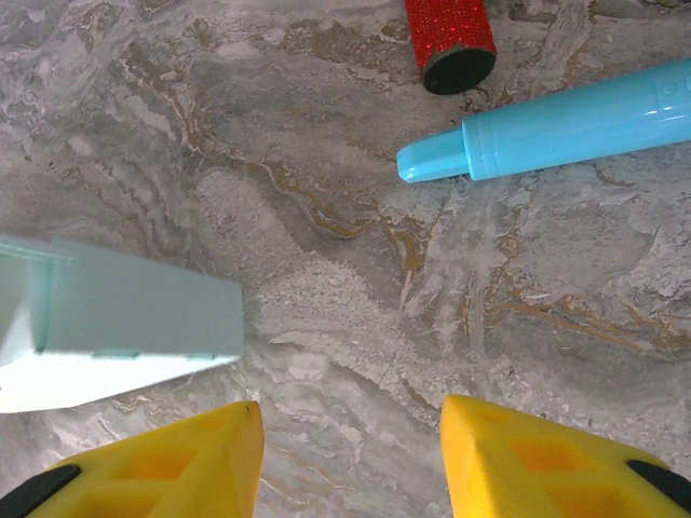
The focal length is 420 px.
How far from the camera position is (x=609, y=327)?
0.187 m

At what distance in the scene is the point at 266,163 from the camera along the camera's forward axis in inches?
10.75

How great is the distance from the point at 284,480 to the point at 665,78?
0.848 ft

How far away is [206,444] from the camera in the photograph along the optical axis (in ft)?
0.233

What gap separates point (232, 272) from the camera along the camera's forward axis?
265 millimetres

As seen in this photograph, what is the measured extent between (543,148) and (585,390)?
109mm

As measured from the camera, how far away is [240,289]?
10.15 inches

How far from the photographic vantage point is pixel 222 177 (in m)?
0.284

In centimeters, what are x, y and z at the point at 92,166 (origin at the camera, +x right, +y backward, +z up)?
(-20.4, -33.4, 7.4)

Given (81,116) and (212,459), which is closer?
(212,459)

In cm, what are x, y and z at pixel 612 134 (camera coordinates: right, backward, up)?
(11.3, -17.8, 5.3)

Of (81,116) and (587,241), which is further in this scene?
(81,116)

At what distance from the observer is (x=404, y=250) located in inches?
8.98

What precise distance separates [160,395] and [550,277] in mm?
238

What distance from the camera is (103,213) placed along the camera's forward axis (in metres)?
0.319

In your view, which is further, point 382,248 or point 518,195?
point 382,248

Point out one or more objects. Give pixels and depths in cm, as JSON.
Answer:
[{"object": "box", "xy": [119, 313], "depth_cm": 16.6}, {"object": "red glittering cylinder", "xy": [451, 38], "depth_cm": 20.3}, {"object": "light blue cylinder", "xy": [572, 130], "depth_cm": 18.2}]

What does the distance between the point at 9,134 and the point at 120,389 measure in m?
0.293
